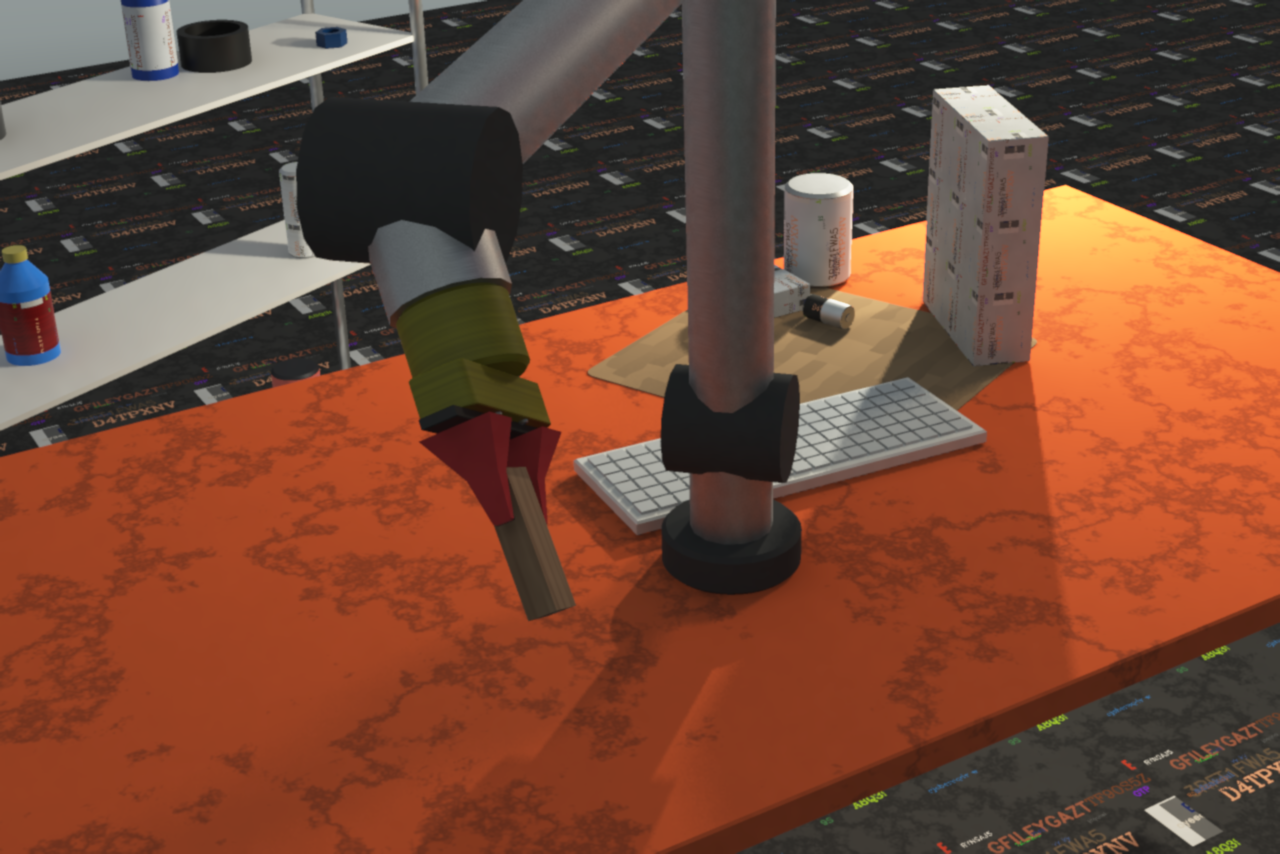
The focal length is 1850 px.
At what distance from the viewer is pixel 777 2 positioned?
6.418 metres

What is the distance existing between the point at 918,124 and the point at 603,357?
3.486 metres

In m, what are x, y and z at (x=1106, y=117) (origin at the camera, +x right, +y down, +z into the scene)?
(1.313, -0.871, 5.210)

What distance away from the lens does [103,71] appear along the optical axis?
19.158 ft

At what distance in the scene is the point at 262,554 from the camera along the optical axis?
1559mm

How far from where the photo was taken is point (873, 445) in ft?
5.480

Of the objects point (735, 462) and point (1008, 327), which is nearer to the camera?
point (735, 462)

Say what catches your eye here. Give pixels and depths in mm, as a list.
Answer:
- block (532, 552): 927 mm
- keyboard (822, 453): 1660 mm

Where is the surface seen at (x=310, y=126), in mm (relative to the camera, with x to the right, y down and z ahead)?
(-171, -156, 962)

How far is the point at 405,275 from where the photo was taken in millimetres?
947

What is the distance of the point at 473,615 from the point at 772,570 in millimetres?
241

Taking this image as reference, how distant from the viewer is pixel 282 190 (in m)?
2.695

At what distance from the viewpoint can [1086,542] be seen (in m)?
1.547

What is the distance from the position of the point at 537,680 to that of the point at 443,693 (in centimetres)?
7.1

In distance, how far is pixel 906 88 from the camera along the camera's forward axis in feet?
18.029

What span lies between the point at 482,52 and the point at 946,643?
2.062ft

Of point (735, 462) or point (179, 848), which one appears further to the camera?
point (735, 462)

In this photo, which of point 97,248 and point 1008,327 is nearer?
point 1008,327
